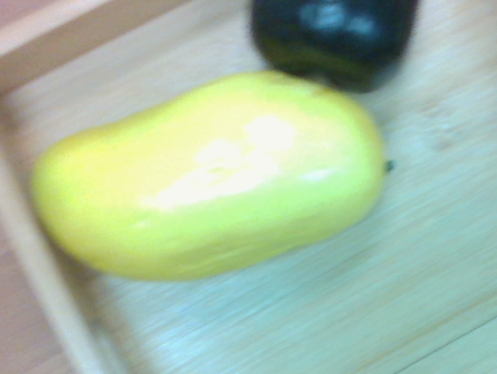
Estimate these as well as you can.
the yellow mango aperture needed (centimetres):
5.7
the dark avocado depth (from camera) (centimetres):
24.9
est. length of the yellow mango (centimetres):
11.3
